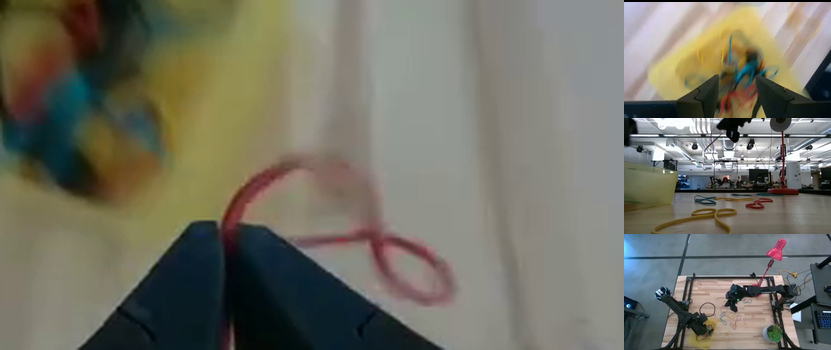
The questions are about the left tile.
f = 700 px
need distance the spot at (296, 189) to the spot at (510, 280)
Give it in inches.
They're about 4 inches apart.

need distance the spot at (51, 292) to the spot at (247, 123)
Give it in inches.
They're about 6 inches apart.

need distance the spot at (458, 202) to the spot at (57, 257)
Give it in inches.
They're about 8 inches apart.

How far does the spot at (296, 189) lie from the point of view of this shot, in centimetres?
About 36 centimetres.

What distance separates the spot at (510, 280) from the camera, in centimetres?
About 33 centimetres.

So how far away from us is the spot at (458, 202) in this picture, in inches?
Roughly 14 inches.

